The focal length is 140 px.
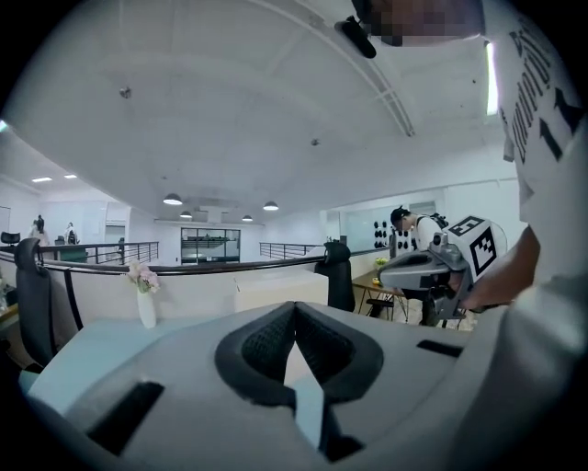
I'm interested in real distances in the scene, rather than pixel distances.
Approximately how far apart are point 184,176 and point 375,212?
21.816 ft

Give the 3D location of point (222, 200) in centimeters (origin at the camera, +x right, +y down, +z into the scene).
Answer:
(-324.7, -150.3, 595.8)

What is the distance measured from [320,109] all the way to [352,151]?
158.6cm

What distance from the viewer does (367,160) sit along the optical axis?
2912 mm

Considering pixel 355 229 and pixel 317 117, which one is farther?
pixel 355 229

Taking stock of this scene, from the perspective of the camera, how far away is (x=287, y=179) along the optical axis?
477.8cm

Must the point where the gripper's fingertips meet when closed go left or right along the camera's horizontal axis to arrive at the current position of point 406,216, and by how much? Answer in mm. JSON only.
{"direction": "right", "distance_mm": 1155}

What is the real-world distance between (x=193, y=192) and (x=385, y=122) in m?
6.586

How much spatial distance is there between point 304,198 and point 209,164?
318.9 centimetres

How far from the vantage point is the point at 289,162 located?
380.2 cm

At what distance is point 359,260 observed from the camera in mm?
1456

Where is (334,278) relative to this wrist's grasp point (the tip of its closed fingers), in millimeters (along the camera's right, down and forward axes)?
(309, 291, 873)

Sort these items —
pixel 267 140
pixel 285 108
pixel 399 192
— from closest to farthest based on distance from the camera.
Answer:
pixel 285 108, pixel 399 192, pixel 267 140

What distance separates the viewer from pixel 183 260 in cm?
560.6

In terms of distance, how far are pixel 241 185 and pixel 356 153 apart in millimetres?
4032

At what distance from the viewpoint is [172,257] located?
5338 millimetres

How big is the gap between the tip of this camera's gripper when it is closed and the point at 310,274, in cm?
31.9

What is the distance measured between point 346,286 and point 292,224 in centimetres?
482.9

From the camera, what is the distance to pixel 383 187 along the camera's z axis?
270.2 centimetres

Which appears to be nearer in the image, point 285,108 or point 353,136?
point 285,108

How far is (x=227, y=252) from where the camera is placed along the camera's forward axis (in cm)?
640.4

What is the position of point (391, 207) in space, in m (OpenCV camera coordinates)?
(3.383, -0.848, 4.085)

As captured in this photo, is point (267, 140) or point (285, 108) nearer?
point (285, 108)

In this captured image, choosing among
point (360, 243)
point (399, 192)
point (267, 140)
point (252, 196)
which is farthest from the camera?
point (252, 196)

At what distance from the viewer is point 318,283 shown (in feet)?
1.156

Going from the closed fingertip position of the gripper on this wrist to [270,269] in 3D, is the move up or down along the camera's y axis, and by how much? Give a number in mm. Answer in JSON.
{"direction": "down", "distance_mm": 187}

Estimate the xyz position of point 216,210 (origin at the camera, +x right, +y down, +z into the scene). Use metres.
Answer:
(-3.494, -1.016, 5.841)
